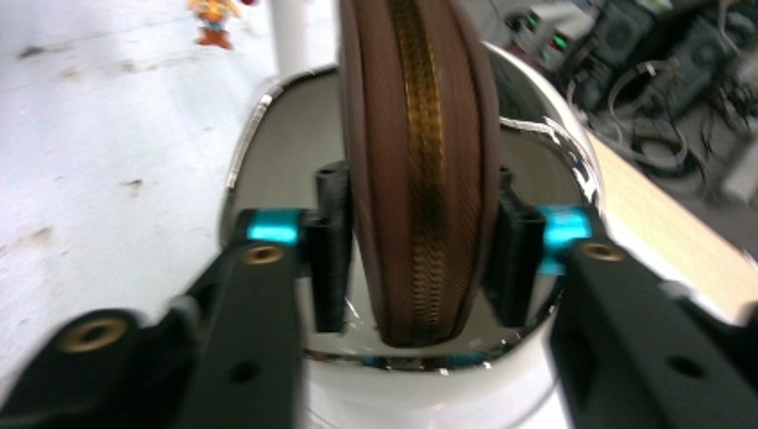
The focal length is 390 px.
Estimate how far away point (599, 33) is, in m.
1.238
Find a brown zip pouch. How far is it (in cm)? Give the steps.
Pixel: (415, 168)
Endpoints: (351, 176), (499, 166)
Size in the image = sqrt((499 - 351)**2 + (176 - 166)**2) = 148 px
Physical size ~ 3.4 cm
Distance from the camera = focal length * physical size / size in the image = 390 * 3.4 / 148 = 9.0 cm
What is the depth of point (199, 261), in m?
0.199
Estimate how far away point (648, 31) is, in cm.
113.2
